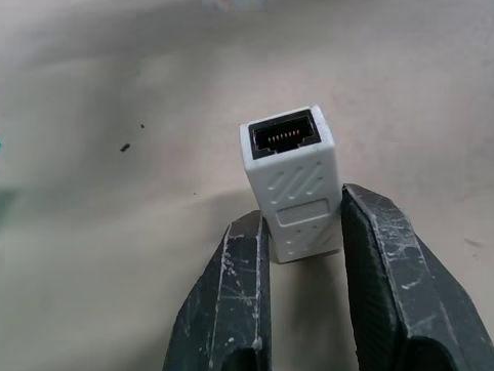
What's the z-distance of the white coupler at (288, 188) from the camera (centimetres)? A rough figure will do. 9
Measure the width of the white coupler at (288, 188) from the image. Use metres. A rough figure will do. 0.02
